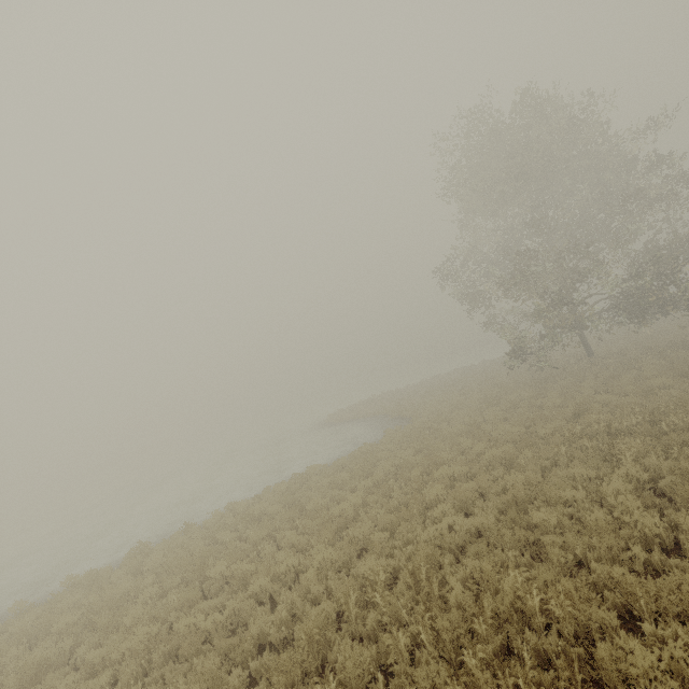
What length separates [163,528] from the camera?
17141 millimetres

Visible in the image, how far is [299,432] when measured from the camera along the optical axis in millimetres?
34156

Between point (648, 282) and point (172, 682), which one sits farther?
point (648, 282)

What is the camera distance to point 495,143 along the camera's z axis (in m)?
21.9

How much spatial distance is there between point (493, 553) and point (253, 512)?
9298 mm

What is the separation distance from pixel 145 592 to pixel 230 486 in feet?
39.9

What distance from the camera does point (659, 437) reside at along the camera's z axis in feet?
32.8

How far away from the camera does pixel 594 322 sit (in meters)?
20.2

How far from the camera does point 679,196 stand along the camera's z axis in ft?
64.4

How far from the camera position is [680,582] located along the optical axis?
497 centimetres

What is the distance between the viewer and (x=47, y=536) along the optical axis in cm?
2339

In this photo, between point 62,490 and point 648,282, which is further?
point 62,490

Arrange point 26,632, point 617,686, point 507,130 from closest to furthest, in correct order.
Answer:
point 617,686, point 26,632, point 507,130

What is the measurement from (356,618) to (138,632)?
17.4 feet

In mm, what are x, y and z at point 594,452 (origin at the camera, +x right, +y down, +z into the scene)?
(7294, 3153, 10039)

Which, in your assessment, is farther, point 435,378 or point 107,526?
point 435,378

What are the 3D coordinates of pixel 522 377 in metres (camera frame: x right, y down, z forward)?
(12.48, 2.30, 24.12)

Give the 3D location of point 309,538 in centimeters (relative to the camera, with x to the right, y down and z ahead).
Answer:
(-107, 592, 1049)

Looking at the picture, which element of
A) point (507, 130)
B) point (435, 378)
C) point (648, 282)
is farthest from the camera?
point (435, 378)

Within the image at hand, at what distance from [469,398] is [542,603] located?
56.8 ft

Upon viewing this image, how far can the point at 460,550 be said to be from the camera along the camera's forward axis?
8070 millimetres
